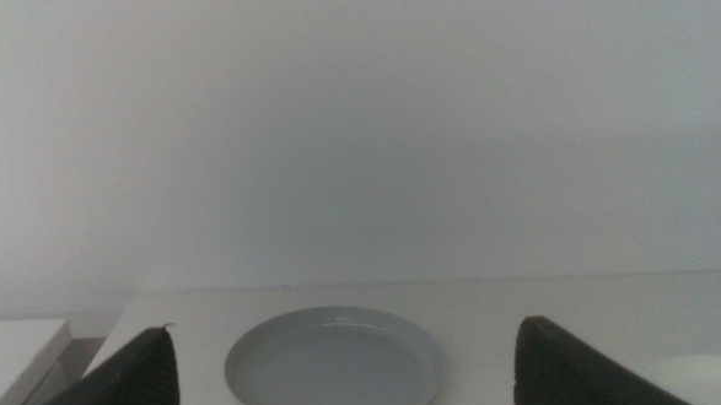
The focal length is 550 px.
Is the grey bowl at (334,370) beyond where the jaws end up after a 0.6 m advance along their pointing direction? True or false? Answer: false
